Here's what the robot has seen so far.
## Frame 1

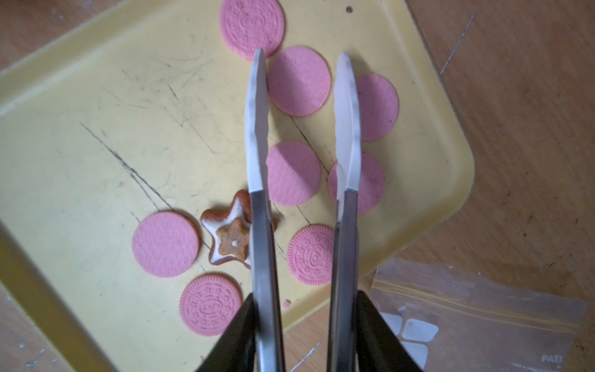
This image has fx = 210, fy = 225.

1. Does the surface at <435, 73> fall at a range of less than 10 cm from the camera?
nope
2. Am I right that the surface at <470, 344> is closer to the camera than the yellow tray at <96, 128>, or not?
nope
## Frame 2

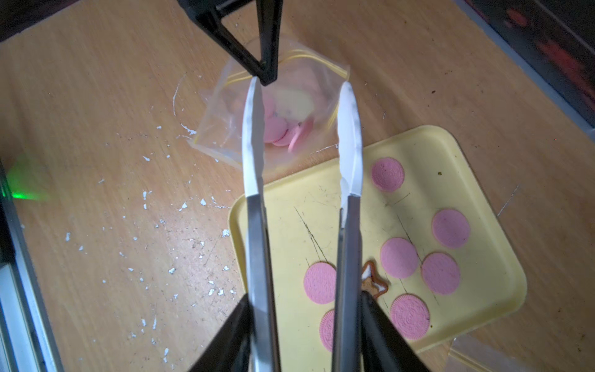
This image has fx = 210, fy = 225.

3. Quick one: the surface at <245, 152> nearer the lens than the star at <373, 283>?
yep
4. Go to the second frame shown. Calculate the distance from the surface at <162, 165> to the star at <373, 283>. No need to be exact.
31 cm
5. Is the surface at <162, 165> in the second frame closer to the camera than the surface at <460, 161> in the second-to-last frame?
nope
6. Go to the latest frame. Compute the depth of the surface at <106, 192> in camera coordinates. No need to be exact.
29 cm
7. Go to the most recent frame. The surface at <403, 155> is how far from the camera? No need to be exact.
28 cm
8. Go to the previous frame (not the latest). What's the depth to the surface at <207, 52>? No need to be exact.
14 cm
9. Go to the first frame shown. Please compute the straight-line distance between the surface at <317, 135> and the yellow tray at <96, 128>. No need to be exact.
15 cm
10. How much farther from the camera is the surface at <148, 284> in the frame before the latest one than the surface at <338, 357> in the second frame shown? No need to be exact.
8 cm
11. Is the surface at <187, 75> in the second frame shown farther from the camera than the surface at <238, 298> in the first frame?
yep
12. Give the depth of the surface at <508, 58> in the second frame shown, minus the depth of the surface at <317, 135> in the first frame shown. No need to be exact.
15 cm
